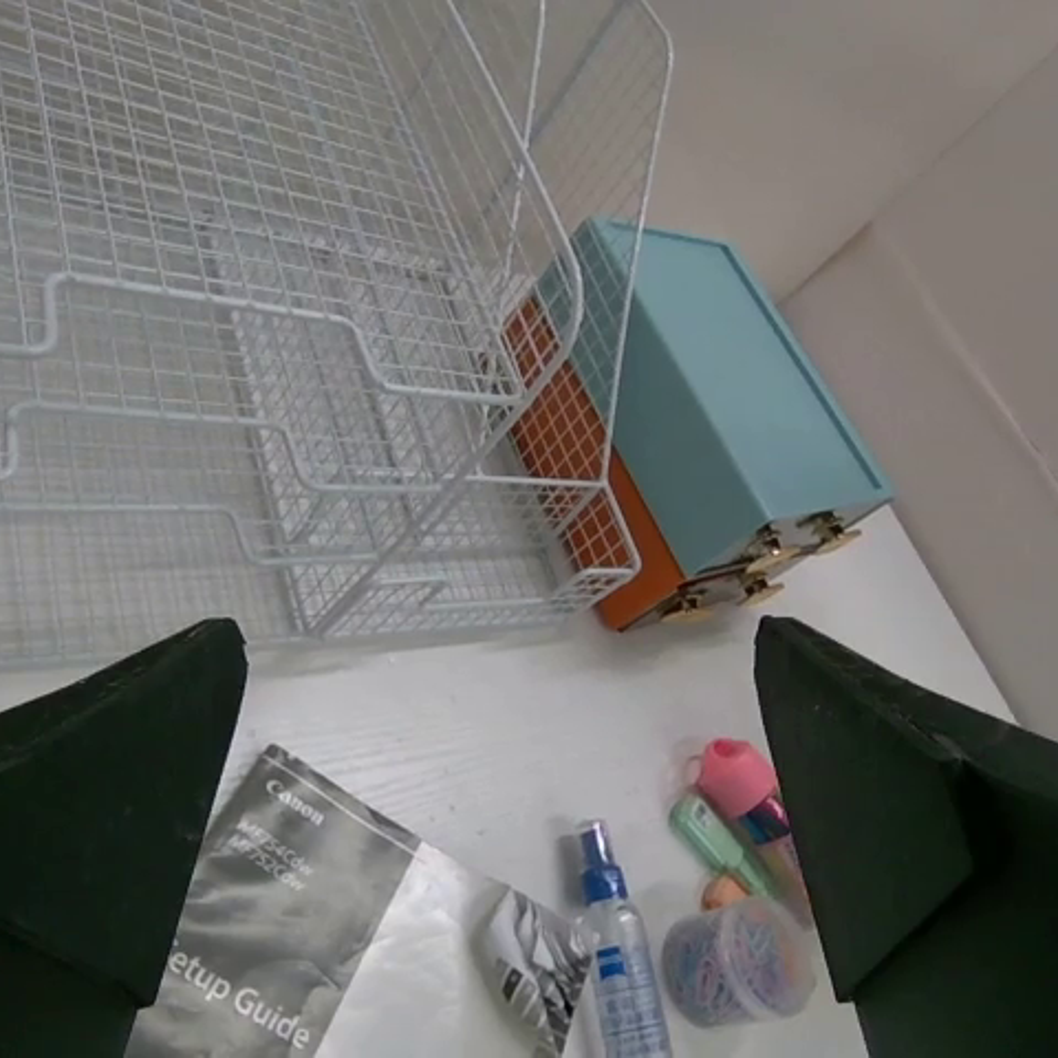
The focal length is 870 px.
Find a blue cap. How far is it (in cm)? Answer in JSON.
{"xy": [600, 876], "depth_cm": 45.2}
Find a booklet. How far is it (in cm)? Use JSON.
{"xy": [336, 937], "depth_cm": 38.4}
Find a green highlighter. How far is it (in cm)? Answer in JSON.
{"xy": [693, 816], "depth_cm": 52.1}
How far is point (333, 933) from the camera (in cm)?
38.4
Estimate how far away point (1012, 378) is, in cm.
83.0
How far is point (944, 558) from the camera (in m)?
0.887
